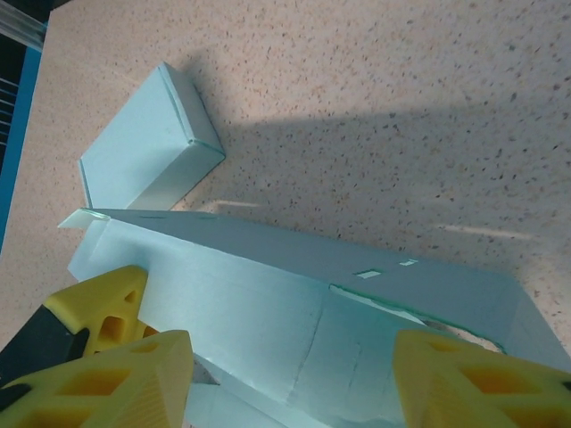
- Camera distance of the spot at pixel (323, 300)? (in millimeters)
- It's 116 millimeters away.
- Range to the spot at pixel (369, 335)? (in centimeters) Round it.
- The spot at pixel (369, 335) sits about 11 centimeters away.
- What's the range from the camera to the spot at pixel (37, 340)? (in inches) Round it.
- It's roughly 5 inches from the lens.
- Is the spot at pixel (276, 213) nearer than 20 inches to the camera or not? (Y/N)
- Y
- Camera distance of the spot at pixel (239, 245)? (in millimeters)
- Roughly 164 millimeters from the viewpoint.
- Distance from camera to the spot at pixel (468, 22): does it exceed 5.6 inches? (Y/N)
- Y
